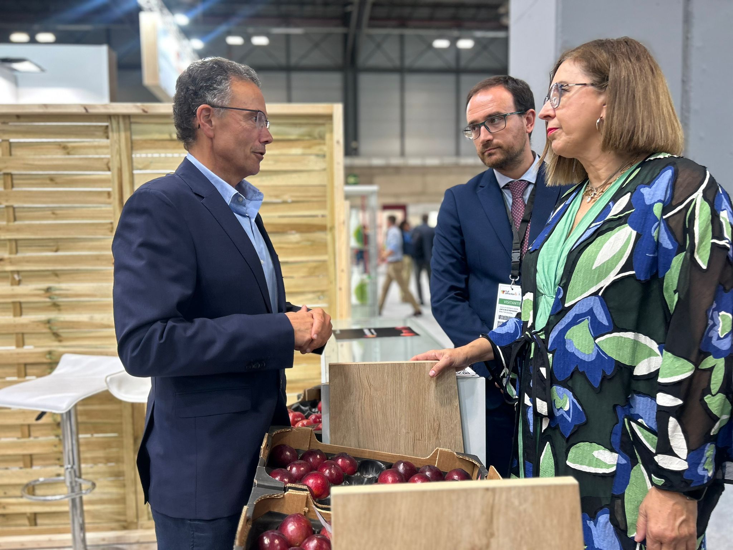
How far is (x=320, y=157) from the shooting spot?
11.9ft

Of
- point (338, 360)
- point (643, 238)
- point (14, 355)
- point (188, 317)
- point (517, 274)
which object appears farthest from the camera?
point (14, 355)

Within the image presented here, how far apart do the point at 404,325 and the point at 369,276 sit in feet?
18.5

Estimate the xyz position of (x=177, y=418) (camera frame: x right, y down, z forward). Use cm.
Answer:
(-45, 34, 140)

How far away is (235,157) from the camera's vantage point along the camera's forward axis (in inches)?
62.1

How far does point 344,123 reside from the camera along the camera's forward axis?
61.3ft

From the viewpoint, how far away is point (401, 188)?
771 inches

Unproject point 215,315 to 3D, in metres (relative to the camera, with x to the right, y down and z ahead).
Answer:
(-0.36, 0.10, 1.41)

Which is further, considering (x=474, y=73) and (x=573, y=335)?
(x=474, y=73)

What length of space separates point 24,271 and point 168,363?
2.69 meters

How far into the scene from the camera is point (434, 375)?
1.45 metres

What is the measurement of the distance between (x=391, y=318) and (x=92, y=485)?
70.5 inches

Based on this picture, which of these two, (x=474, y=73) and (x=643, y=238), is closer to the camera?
(x=643, y=238)

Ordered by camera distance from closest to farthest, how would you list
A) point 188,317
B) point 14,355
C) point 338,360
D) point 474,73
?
point 188,317 → point 338,360 → point 14,355 → point 474,73

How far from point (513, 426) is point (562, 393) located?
70 centimetres

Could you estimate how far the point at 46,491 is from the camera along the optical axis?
3502 mm

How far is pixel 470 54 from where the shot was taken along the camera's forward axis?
19.3m

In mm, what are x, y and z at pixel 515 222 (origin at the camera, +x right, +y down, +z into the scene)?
(508, -178, 2025)

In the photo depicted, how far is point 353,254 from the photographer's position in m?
8.52

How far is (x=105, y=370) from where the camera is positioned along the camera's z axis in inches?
129

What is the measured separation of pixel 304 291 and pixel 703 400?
9.12ft

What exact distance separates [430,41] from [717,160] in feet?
57.7

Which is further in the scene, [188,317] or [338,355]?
[338,355]
